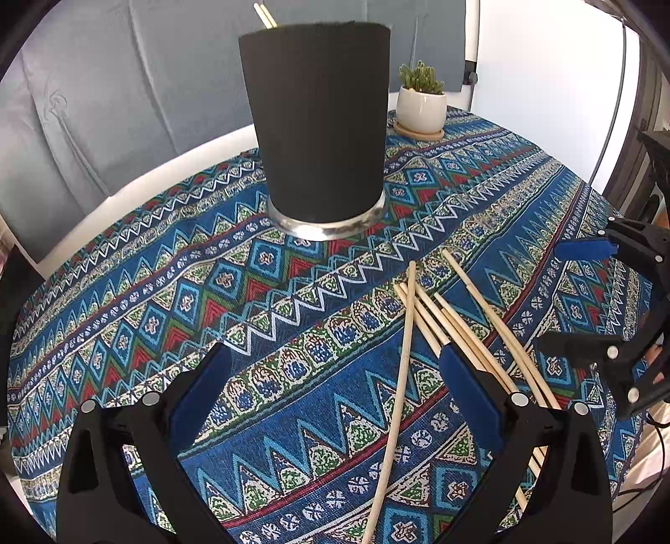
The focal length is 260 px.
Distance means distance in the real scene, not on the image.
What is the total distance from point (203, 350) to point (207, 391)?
0.267 feet

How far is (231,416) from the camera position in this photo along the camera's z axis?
0.414 feet

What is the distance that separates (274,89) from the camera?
0.125m

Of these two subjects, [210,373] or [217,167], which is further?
[217,167]

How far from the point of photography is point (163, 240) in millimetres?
223

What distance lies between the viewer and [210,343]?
15.6 centimetres

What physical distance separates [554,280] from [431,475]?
0.637 ft

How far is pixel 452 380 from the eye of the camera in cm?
9.2

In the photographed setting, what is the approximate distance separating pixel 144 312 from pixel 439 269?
0.796ft

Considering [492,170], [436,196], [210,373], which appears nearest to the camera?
[210,373]

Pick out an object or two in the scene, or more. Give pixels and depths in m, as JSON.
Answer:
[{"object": "black holder", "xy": [318, 121], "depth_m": 0.140}, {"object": "tablecloth", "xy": [292, 376], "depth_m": 0.142}, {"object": "table", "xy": [125, 293], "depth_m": 0.184}, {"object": "loose chopsticks", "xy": [467, 331], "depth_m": 0.149}]

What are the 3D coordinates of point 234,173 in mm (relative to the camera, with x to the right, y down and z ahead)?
(-123, -123, 287)

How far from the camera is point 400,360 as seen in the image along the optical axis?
141 millimetres

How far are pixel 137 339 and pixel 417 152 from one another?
0.365 meters

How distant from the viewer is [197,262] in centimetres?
19.8

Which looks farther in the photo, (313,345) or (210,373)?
(313,345)

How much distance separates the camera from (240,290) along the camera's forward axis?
0.181 metres

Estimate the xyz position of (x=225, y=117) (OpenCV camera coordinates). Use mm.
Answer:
(-183, -263, 353)
